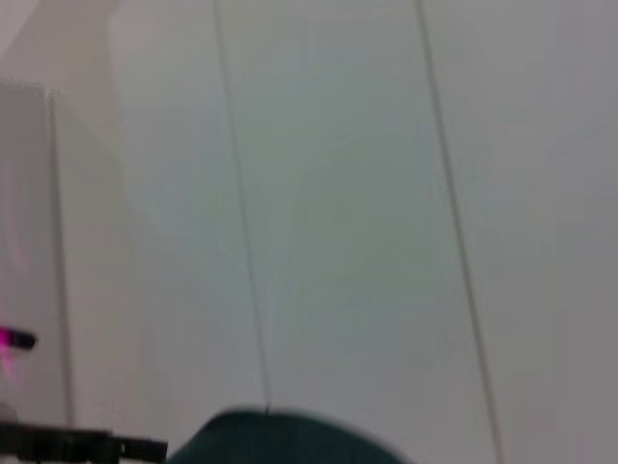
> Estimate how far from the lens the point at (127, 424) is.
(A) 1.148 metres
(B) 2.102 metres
A
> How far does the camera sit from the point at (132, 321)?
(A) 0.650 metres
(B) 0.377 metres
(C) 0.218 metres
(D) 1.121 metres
D
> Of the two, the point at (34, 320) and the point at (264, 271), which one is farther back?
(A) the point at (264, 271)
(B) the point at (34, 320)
B
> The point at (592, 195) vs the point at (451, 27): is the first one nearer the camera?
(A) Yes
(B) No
A
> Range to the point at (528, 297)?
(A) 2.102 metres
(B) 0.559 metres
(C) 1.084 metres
B
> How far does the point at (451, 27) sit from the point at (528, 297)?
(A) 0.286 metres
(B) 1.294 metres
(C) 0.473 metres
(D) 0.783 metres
A
